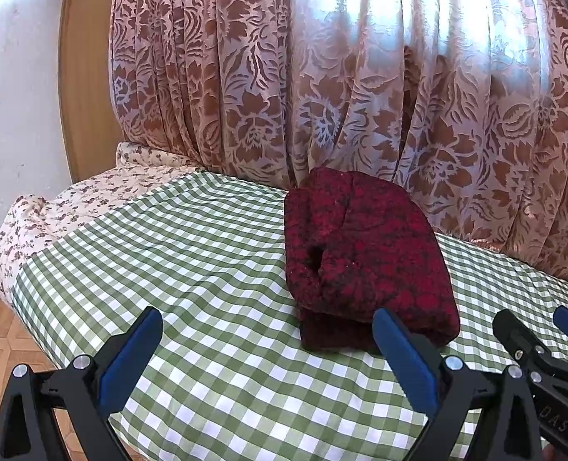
1. At which pixel can you see a brown floral curtain, and how far away, in inches?
(x=350, y=84), 17.8 in
2. i need the depth for the green-and-white checked bed cover at (x=200, y=275)
In inches, please. Tell me briefly.
Roughly 14.2 in from the viewpoint.
3. Find the cream floral sheet. Give the pixel, then the depth in inches.
(x=71, y=209), 19.8 in
